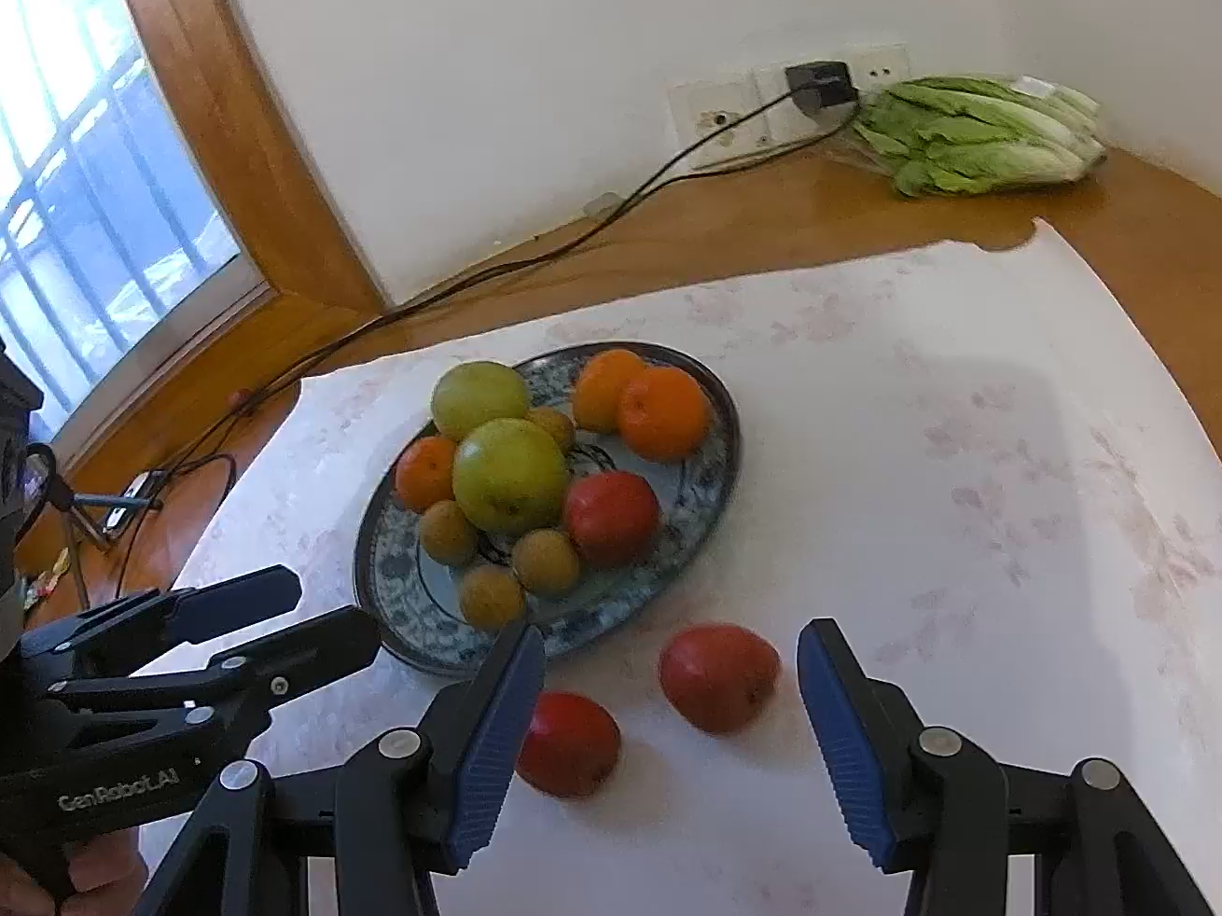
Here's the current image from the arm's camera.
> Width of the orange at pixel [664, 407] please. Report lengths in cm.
My estimate is 3.3 centimetres.
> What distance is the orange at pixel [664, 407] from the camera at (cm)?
20.5 centimetres or so.
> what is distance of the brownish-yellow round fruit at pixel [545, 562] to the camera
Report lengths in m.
Somewhere near 0.187 metres.
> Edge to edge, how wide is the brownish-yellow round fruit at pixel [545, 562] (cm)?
Somewhere near 2.2 centimetres.
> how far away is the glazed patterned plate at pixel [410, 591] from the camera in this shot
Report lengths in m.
Around 0.215 metres.
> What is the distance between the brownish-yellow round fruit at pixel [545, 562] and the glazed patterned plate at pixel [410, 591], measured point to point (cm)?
Approximately 7.3 centimetres.
